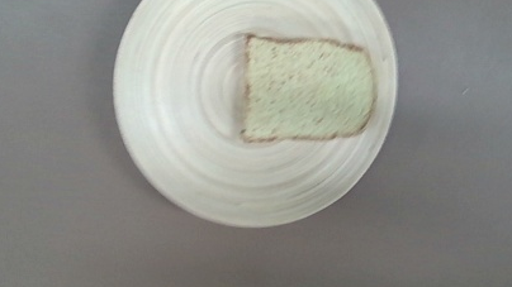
Input: Looking at the picture, what's the actual width of the bread at (x=311, y=90)?
Output: Approx. 14.3 cm
Input: Checking: how far is the plate at (x=178, y=80) from my camera right now?
Output: Approx. 52.7 cm
Input: depth of the bread at (x=311, y=90)
Output: Approx. 53.5 cm
